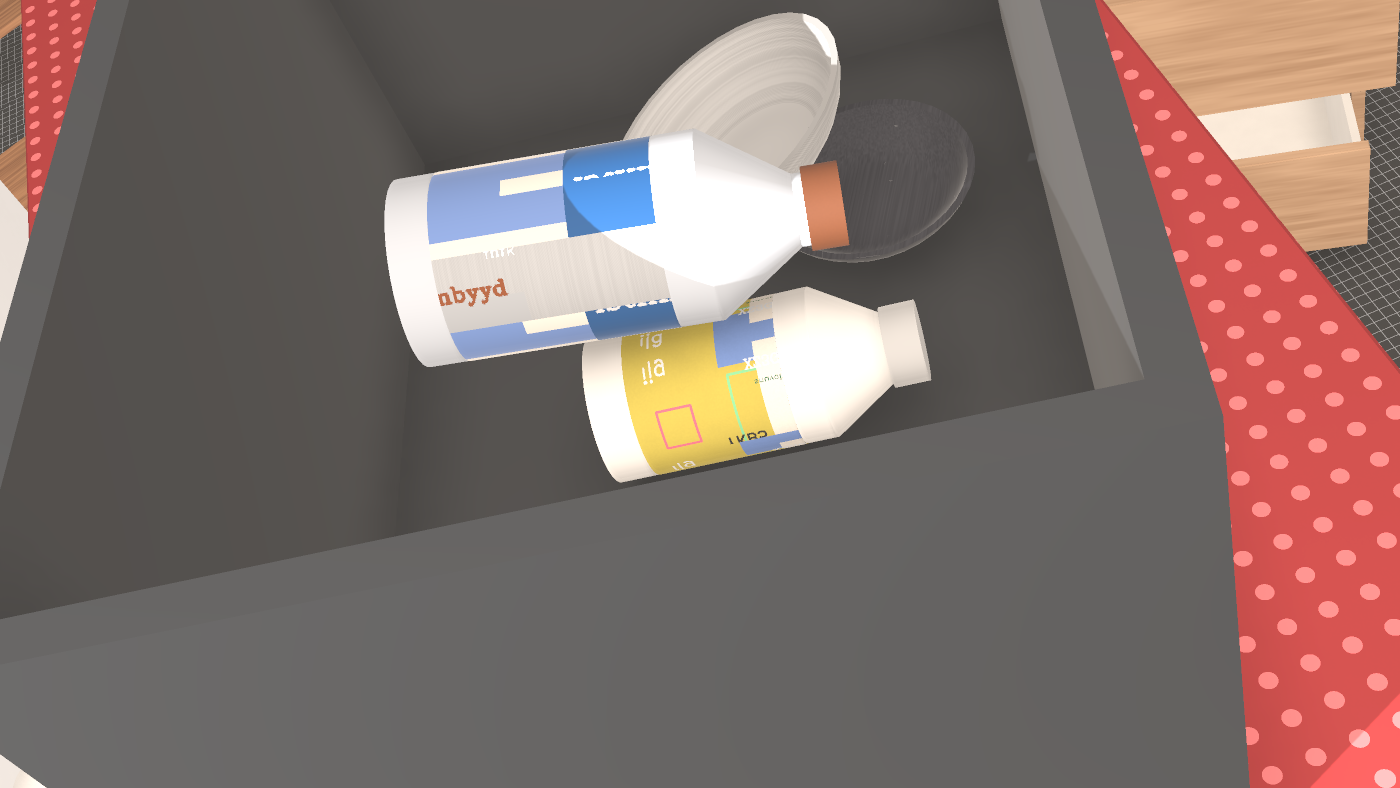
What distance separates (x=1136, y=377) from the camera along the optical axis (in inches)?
14.38

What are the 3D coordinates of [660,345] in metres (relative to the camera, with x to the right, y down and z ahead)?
(-0.014, -0.017, 0.603)

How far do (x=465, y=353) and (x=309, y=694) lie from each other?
0.207 metres

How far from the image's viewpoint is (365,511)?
63.7 centimetres

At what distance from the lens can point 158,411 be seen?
1.646 ft

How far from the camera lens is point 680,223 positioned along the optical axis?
1.834 ft

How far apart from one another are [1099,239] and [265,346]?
312 mm

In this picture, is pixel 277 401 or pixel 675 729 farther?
pixel 277 401

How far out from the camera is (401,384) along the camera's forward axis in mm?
702

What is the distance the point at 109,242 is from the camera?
1.624 ft

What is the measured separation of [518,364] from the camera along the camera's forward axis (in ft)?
2.286

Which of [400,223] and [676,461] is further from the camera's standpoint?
[676,461]

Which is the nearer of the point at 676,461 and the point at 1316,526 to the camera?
the point at 1316,526

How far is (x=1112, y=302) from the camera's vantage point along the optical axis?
39.2cm

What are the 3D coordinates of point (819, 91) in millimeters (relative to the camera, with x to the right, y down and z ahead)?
(49, -124, 687)

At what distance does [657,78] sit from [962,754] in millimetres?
405

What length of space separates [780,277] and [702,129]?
85 millimetres
